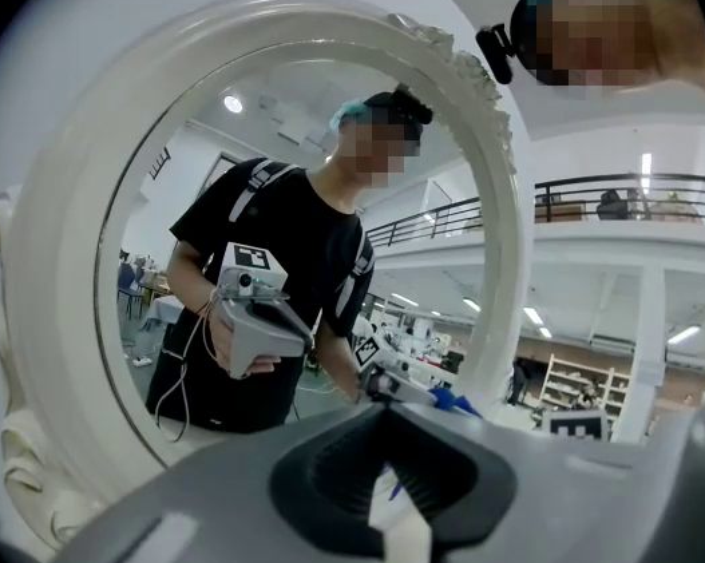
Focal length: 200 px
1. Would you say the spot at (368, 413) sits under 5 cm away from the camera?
No.
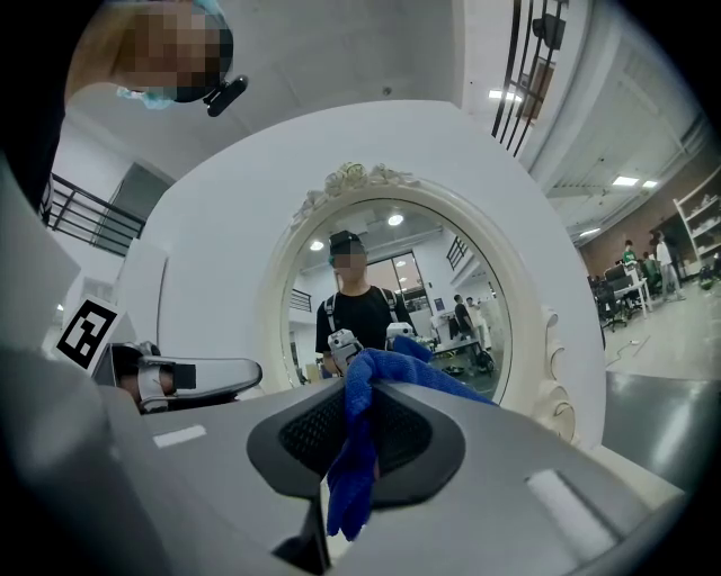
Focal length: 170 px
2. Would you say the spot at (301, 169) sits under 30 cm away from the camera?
No.
